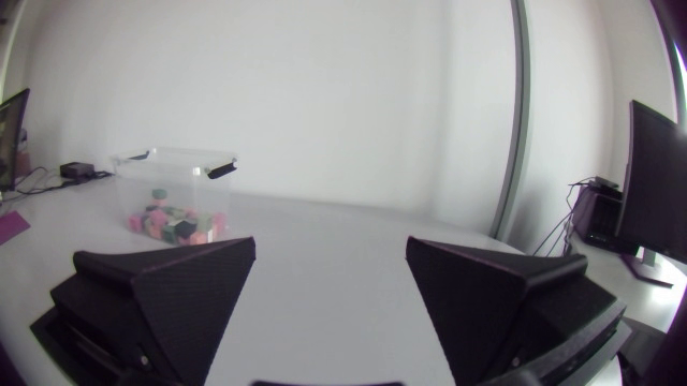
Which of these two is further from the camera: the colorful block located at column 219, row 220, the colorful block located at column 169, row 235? the colorful block located at column 219, row 220
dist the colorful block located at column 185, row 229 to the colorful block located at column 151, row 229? roughly 96 mm
